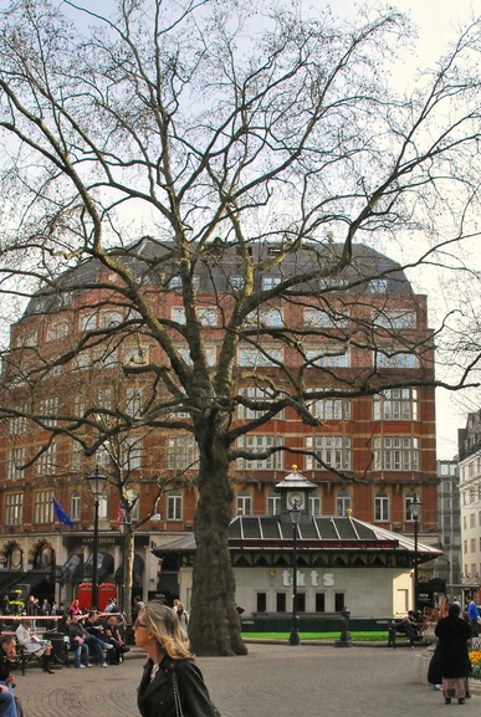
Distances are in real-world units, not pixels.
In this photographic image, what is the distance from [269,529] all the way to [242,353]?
94.6ft

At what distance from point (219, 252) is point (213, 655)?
1040 cm

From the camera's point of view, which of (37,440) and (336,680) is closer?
(336,680)

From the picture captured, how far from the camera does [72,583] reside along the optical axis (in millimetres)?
63006

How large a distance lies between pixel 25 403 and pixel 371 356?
129 ft

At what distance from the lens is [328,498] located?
6599cm

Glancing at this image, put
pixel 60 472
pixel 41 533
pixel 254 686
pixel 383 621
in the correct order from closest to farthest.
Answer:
pixel 254 686, pixel 383 621, pixel 60 472, pixel 41 533

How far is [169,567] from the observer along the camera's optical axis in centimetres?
5138

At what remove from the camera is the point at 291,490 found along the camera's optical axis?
2902 cm

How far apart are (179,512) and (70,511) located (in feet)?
27.5

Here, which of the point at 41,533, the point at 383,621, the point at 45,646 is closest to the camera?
the point at 45,646

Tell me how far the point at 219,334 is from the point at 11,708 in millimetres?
46809

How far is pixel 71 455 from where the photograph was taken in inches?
2190

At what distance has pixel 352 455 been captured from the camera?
2665 inches

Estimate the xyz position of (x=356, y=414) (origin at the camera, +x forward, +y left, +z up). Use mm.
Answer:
(67409, -8009, -3880)

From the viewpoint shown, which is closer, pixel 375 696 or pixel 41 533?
pixel 375 696

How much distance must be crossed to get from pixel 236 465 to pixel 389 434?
10779mm

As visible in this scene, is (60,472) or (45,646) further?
(60,472)

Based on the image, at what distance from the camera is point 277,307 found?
28.6 m

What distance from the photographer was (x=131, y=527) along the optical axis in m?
37.2

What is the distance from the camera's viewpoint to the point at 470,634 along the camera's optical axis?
591 inches

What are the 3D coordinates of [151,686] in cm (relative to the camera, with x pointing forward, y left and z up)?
(512, 48, -176)

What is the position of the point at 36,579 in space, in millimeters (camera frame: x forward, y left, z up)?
(61765, 13055, -14147)
